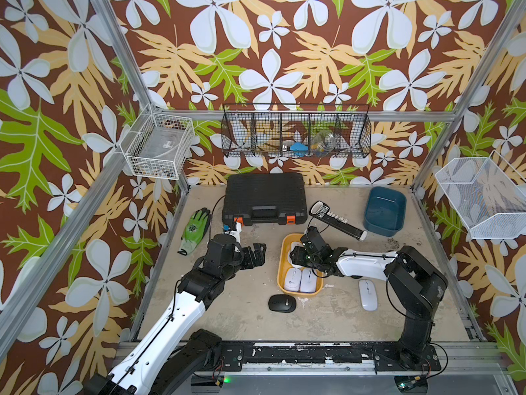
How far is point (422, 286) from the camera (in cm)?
50.1
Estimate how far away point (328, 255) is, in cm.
72.7
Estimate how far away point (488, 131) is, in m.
0.815
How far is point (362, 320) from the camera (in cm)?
83.5
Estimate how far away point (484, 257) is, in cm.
82.7
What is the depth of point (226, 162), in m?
1.157
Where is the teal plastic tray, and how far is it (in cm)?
(386, 207), 116.7 cm
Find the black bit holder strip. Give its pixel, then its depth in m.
(319, 209), 1.122 m
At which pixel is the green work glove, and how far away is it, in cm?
(199, 223), 106.4 cm
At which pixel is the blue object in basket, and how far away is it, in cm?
(299, 149), 95.7 cm
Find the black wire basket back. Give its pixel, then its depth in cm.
(257, 131), 99.4 cm
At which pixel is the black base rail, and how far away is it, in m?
(268, 356), 0.766 m
